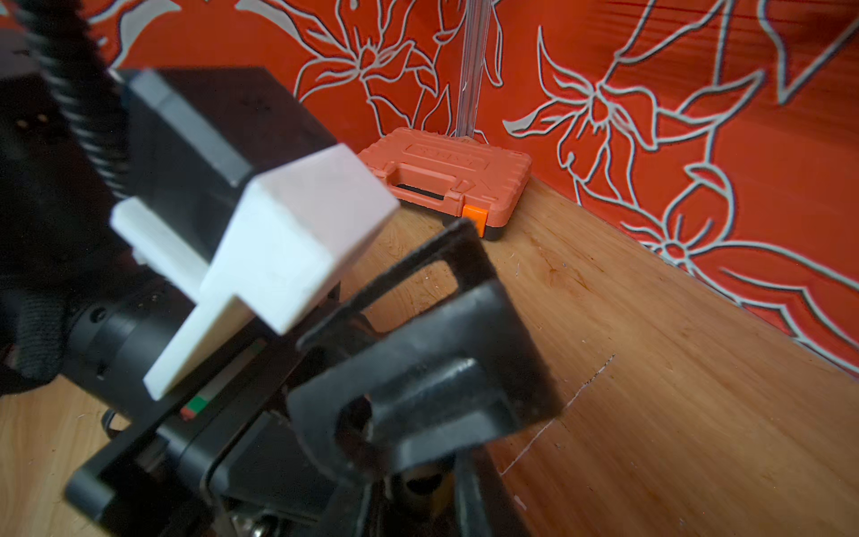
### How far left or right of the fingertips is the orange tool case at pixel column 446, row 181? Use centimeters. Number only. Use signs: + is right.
3.5

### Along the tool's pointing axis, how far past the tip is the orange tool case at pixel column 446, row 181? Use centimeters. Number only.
39.1

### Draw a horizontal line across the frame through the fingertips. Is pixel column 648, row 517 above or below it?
below

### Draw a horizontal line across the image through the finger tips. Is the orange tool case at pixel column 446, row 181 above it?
yes

